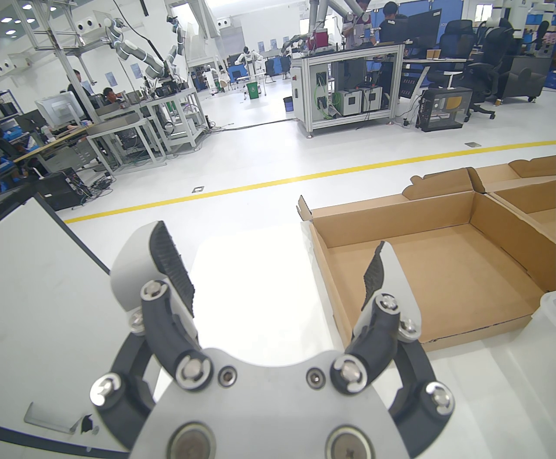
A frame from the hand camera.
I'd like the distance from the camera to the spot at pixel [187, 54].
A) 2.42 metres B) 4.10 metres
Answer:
B
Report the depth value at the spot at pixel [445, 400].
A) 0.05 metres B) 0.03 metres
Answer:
A
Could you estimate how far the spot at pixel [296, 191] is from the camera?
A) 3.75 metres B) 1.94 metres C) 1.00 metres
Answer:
B
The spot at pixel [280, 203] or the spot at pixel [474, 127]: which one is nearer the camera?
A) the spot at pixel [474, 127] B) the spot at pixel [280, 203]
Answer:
B
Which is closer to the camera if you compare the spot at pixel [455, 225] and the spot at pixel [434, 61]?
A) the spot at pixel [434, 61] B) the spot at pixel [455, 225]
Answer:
B
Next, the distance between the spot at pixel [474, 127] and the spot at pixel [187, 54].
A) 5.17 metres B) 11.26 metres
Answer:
A
